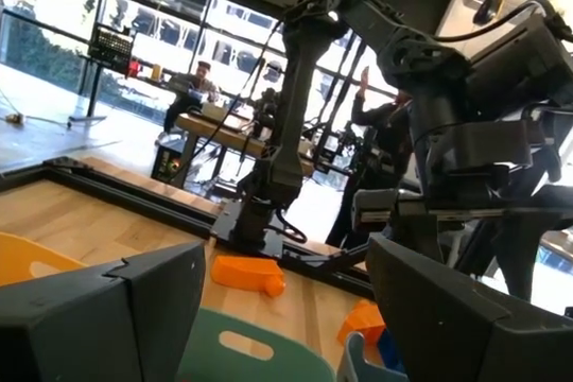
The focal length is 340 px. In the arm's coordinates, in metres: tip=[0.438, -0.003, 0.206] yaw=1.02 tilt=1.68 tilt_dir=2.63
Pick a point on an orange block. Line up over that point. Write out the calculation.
Orange block: at (246, 274)
Going straight down, the gripper lands: below the picture
Gap right in the picture ≈ 0.042 m
Gap up in the picture ≈ 0.343 m
Picture right, in the arm's axes = (cos(yaw), sin(yaw)) = (cos(1.02), sin(1.02)) = (0.523, 0.852)
Picture up, in the arm's axes = (-sin(yaw), cos(yaw)) = (-0.852, 0.523)
Move = gap right · picture right + gap up · picture up = 0.042 · (0.523, 0.852) + 0.343 · (-0.852, 0.523) = (-0.270, 0.215) m
New position = tip + move = (0.438, -0.003) + (-0.270, 0.215) = (0.168, 0.212) m
Length of the move = √((-0.270)² + 0.215²) = 0.345 m
Lined up before moving (within 0.02 m)? 0.345 ≥ 0.02, so no
